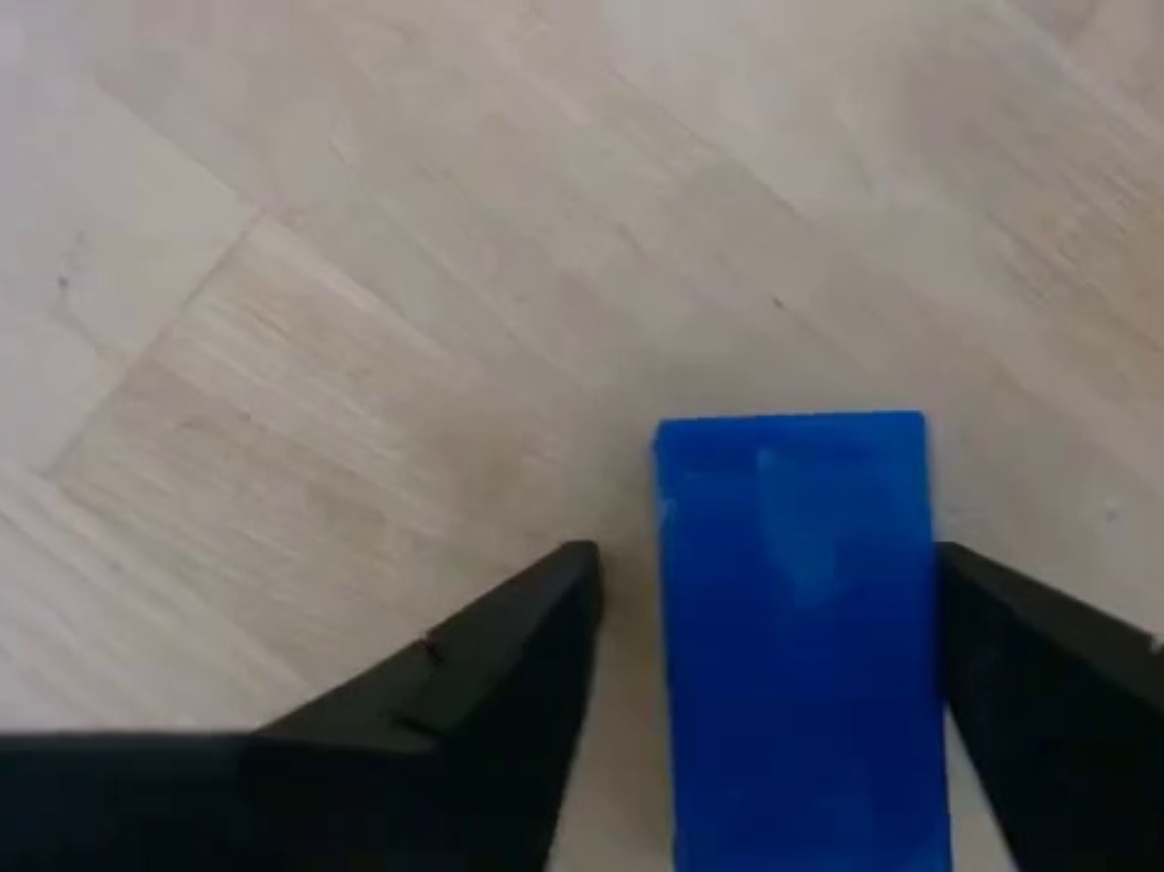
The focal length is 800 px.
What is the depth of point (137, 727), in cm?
10.9
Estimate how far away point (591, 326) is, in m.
0.11
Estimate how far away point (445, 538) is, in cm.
11.2
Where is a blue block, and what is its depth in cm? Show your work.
Pixel: (800, 572)
Endpoints: (670, 653), (934, 639)
Size in the image = √((934 − 670)² + (653 − 639)²) = 264 px
Real size ≈ 3.3 cm
Distance = focal length × real size / size in the image = 800 × 3.3 / 264 = 10.0 cm
